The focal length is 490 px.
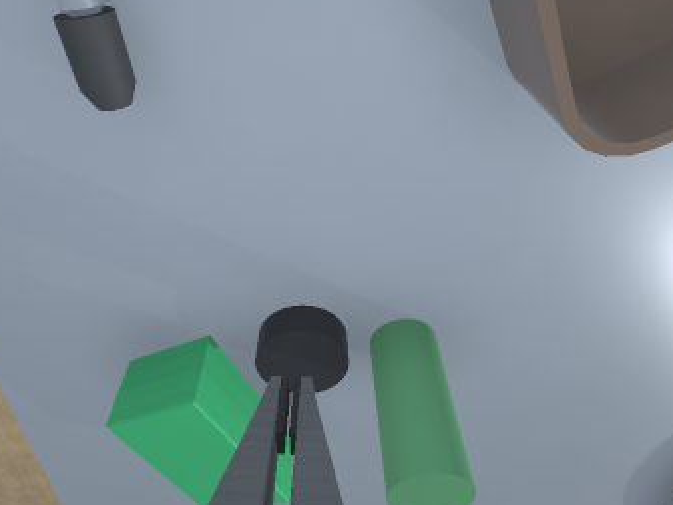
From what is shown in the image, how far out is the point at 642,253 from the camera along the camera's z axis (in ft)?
0.758

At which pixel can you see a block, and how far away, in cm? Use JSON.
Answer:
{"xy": [190, 416], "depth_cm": 22.7}

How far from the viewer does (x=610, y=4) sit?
0.165 meters

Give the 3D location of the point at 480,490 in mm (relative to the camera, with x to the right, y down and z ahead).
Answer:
(105, 173, 357)

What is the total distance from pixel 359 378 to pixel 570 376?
120 millimetres

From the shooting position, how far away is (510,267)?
0.234 meters

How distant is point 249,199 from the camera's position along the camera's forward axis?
0.684ft

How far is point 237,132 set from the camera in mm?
190

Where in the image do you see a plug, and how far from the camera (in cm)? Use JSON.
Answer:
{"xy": [92, 36], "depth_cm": 15.2}

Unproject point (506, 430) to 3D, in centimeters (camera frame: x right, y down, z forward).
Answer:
(10.8, 11.3, 31.3)

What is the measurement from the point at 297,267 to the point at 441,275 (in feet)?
0.223

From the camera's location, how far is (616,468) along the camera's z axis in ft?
1.125

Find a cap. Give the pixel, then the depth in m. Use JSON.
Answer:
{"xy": [303, 346], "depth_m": 0.237}

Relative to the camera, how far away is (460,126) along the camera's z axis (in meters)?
0.192

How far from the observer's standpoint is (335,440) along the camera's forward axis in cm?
31.6

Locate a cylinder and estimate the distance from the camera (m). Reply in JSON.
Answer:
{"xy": [419, 424], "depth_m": 0.203}
